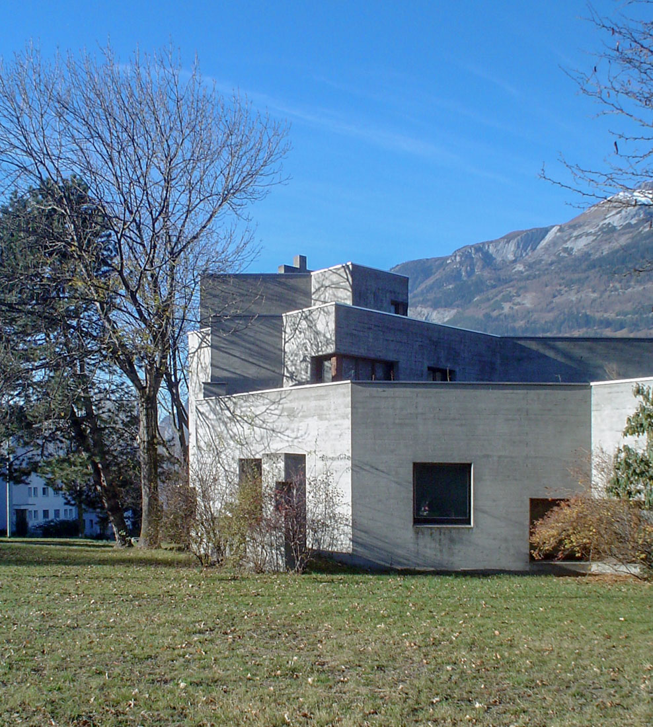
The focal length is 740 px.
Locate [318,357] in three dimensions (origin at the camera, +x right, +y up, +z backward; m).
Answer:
(-0.25, 0.20, -24.30)

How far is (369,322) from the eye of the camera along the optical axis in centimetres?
2402

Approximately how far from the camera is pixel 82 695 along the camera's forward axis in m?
6.75

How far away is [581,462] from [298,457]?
705cm

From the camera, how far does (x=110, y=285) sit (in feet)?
74.8

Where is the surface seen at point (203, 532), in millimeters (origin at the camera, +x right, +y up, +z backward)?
(-2891, -3981, -17547)

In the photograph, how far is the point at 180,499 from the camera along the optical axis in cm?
1783

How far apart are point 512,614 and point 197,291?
15.8 meters

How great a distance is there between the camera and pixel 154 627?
974 centimetres

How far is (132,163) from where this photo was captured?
2320 centimetres

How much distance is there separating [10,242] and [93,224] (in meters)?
3.78

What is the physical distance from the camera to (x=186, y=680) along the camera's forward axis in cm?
730

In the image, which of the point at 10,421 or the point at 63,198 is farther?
the point at 10,421

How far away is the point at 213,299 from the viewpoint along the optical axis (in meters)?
26.6

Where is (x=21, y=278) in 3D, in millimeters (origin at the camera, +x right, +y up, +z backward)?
(-9670, 2692, -23594)

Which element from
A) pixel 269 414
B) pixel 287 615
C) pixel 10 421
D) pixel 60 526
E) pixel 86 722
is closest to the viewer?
pixel 86 722

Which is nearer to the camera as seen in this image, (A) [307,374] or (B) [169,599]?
(B) [169,599]

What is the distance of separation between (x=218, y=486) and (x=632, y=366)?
18.0m

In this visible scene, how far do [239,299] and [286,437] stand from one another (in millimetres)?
8219

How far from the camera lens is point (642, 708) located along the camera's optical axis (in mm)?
6641

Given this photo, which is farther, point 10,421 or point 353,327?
point 10,421

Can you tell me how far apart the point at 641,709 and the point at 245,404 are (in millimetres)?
16583

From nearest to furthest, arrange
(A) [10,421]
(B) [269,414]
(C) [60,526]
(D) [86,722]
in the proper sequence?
(D) [86,722], (B) [269,414], (A) [10,421], (C) [60,526]
